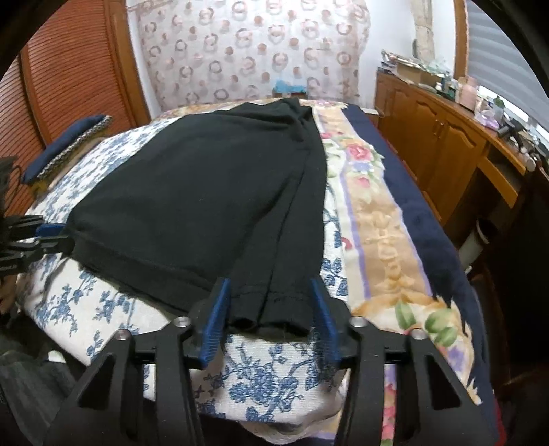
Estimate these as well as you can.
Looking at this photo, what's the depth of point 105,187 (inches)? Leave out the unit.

7.7

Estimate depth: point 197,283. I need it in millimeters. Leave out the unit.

123

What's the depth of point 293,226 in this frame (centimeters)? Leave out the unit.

14.9

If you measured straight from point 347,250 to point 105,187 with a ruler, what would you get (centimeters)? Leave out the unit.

46.0

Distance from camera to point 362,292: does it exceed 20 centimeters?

yes

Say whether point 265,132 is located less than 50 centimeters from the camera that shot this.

yes

